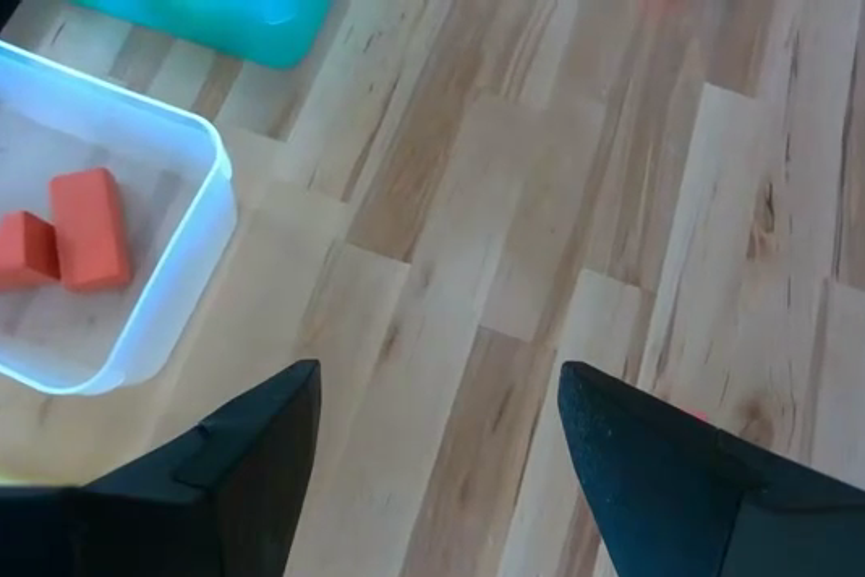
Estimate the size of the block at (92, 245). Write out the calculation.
Physical span ≈ 6.1 cm
Endpoints: (81, 172), (99, 291)
Span in the image = √((99 − 81)² + (291 − 172)²) = 120 px
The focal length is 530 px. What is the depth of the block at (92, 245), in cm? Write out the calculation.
Distance from the camera = focal length × physical span ÷ span in the image = 530 × 6.1 ÷ 120 = 26.9 cm
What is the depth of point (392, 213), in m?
0.286
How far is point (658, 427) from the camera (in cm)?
7.6
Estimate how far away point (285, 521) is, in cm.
8.2
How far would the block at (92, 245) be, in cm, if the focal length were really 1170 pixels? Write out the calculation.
Distance from the camera = focal length × physical span ÷ span in the image = 1170 × 6.1 ÷ 120 = 59.5 cm
